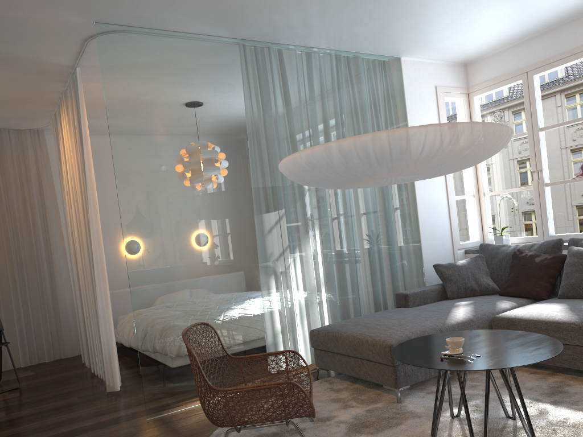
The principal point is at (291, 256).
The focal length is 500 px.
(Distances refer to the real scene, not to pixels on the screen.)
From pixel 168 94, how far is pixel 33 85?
1.66 m

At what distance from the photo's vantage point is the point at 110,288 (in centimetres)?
661

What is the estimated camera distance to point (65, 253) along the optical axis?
6.05 meters

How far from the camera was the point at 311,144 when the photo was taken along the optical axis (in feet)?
14.3

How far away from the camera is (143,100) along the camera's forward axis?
3.61m

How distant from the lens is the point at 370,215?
4.68 metres

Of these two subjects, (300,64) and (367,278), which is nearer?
(300,64)

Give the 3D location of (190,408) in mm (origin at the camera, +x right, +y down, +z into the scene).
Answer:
(-741, 1119, 3694)

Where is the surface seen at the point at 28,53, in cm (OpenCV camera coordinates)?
(-200, -155, 383)

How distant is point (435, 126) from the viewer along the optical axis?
8.36 ft

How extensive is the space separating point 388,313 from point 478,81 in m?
2.86

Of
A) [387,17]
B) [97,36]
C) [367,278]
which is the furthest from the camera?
[367,278]

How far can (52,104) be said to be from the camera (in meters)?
5.12

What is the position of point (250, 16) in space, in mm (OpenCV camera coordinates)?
(-295, -1744, 3654)

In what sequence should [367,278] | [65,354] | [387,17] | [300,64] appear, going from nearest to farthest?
[387,17]
[300,64]
[367,278]
[65,354]

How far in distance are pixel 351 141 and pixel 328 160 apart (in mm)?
190

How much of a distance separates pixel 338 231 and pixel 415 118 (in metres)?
1.53

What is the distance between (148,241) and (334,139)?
191 cm

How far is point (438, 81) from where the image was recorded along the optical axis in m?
5.22

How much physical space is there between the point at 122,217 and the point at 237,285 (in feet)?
3.29

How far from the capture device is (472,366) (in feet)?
7.61

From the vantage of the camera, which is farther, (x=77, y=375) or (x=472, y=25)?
(x=77, y=375)

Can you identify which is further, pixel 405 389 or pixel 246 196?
pixel 246 196
